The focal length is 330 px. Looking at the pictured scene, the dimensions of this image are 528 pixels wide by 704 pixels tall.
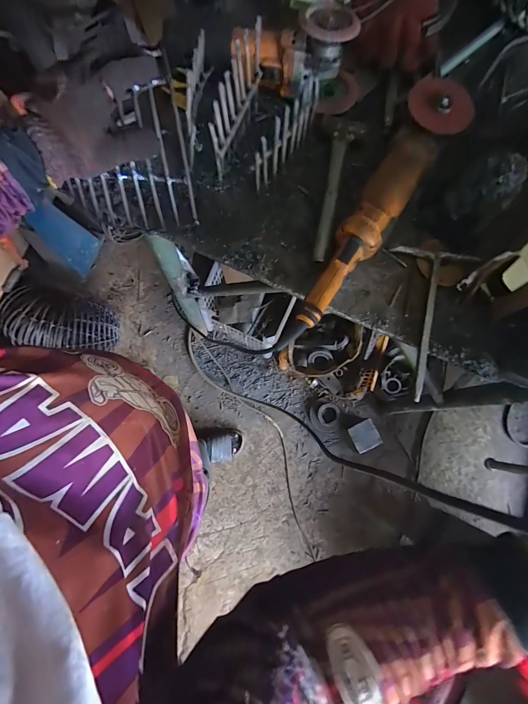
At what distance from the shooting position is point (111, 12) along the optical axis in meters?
1.023

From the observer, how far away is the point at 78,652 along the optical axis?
12.2 centimetres

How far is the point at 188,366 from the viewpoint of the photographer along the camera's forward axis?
1.321 m

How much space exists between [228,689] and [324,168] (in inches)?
23.09

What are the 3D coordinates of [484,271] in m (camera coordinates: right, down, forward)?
(0.271, -0.099, 0.399)

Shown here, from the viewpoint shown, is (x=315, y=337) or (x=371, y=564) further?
(x=315, y=337)

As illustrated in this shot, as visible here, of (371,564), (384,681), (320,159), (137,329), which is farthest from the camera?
(137,329)

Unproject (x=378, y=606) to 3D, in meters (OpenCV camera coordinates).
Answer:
(0.089, 0.199, 0.255)

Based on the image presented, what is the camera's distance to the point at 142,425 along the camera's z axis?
0.988ft

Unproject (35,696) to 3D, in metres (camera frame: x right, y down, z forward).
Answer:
(-0.080, 0.120, 0.113)

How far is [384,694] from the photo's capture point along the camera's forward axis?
230mm

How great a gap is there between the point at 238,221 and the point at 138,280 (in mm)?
1098

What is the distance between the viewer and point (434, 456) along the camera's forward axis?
1277 millimetres

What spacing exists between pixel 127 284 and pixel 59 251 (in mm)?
266

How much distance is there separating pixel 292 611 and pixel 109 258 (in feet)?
4.867

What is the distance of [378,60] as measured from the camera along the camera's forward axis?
52.6 centimetres

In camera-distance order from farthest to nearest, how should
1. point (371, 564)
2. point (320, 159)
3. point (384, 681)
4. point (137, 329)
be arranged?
point (137, 329)
point (320, 159)
point (371, 564)
point (384, 681)

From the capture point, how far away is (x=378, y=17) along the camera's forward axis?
0.520m

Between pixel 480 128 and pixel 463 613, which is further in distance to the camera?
pixel 480 128

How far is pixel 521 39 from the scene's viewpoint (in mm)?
549

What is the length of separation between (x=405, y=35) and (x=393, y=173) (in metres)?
0.288

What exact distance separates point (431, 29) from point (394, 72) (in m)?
0.090

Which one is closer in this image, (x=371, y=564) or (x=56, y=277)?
(x=371, y=564)
